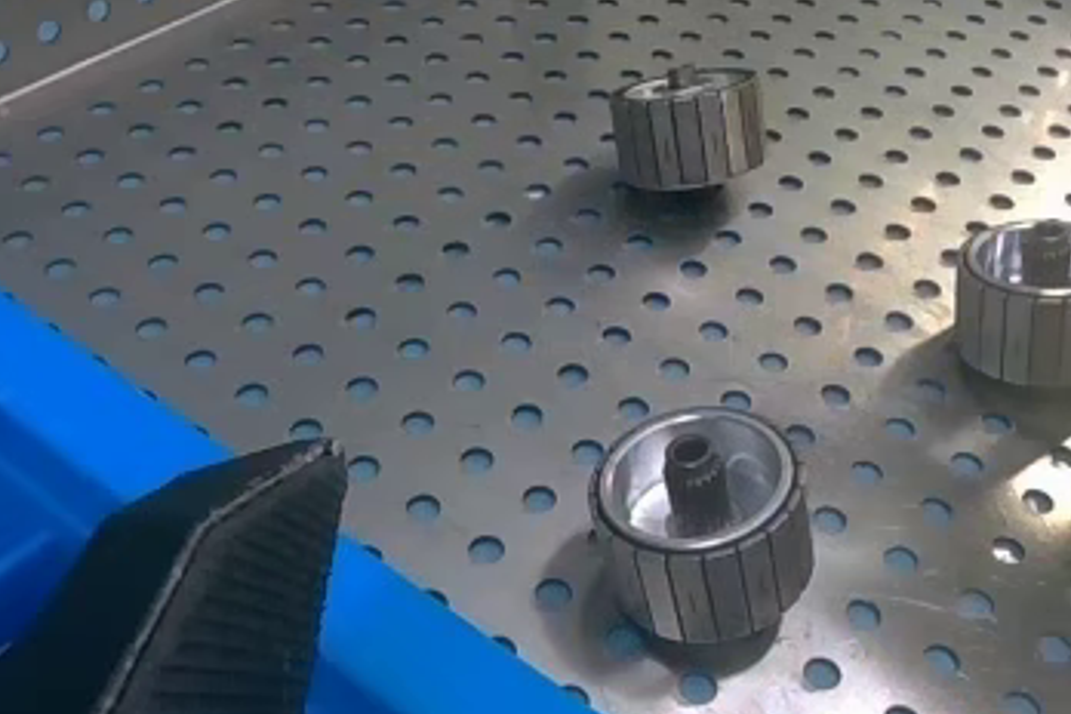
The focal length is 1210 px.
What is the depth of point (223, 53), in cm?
32.6
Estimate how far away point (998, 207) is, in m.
0.309
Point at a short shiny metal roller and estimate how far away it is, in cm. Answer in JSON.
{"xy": [684, 121], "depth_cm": 27.2}
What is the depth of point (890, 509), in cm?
23.0
